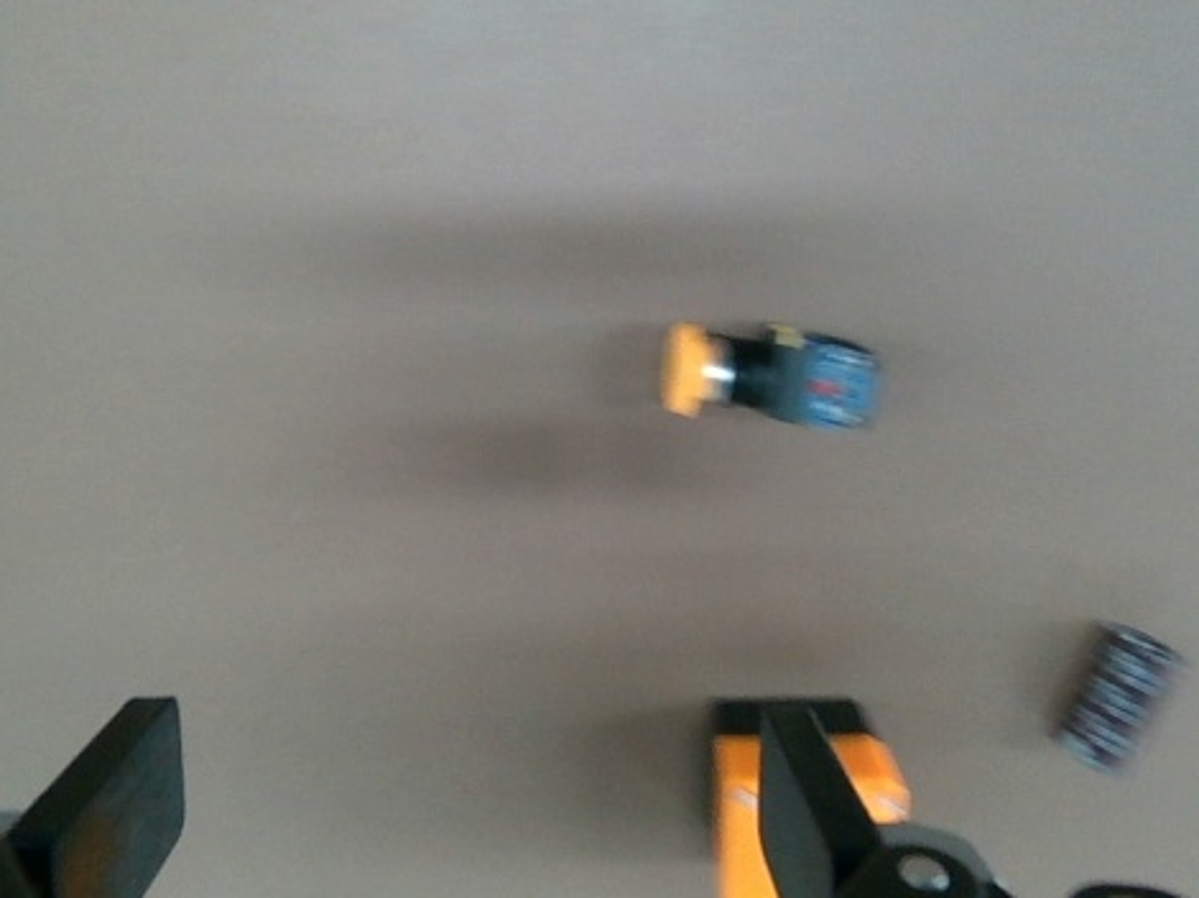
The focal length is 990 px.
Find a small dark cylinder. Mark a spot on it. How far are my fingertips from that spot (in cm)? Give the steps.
Where the fingertips would meet: pixel (479, 730), depth ≈ 16.4 cm
Small dark cylinder: pixel (1118, 697), depth ≈ 45.0 cm
Ahead = object depth - fingertip depth = 45.0 - 16.4 = 28.6 cm
Right of the fingertips ≈ 27.5 cm
Down from the fingertips ≈ 9.1 cm
Distance = sqrt(ahead^2 + right^2 + down^2) = sqrt(28.6^2 + 27.5^2 + 9.1^2) = 40.7 cm
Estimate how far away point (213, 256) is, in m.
0.423
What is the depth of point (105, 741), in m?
0.134
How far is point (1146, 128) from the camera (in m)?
0.394
